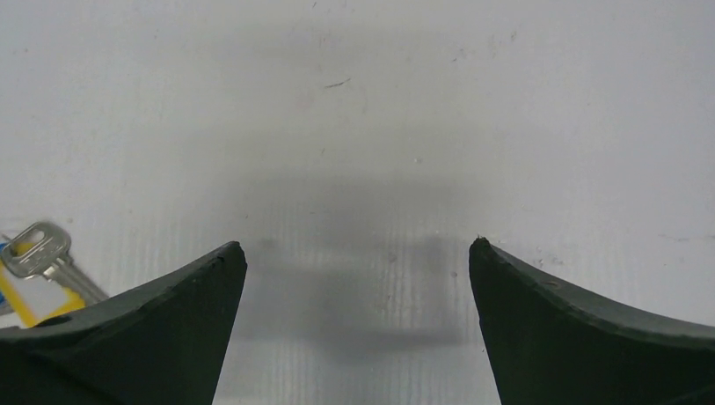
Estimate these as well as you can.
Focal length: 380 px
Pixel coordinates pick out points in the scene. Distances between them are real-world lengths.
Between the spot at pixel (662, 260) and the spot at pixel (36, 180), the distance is 30.1 centimetres.
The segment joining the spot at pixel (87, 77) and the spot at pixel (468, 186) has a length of 19.6 centimetres.
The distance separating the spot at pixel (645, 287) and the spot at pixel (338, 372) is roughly 14.7 centimetres.
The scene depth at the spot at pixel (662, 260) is 17.6 centimetres.
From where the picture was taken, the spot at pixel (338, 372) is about 16.9 centimetres away.
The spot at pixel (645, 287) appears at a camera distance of 17.4 centimetres.
